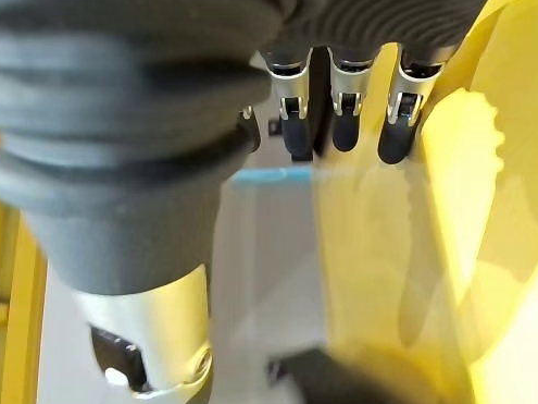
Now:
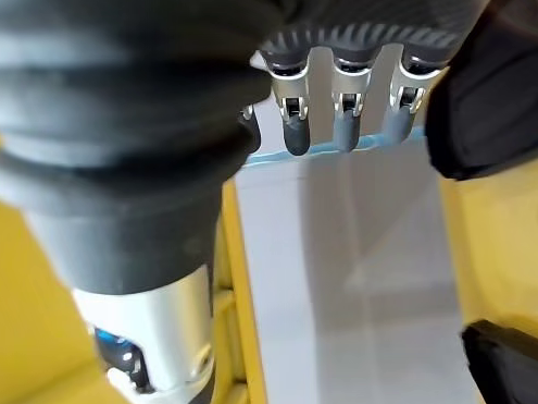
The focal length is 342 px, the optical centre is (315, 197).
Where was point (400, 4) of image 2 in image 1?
on the gripper
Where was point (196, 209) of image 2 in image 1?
on the gripper
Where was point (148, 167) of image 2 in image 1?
on the gripper
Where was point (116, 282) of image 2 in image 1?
on the gripper
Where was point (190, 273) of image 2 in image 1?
on the gripper
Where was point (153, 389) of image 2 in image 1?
on the gripper
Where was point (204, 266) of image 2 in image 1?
on the gripper
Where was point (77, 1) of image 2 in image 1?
on the gripper
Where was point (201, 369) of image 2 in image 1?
on the gripper
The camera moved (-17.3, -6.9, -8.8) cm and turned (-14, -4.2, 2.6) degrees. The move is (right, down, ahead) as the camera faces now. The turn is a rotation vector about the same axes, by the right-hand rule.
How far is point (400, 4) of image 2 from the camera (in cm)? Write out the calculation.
Same point in image 1: it moves with the camera, so can't triangulate
Depth ~ 8.8 cm
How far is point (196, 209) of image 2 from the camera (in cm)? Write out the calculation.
Same point in image 1: it moves with the camera, so can't triangulate
Depth ~ 7.2 cm
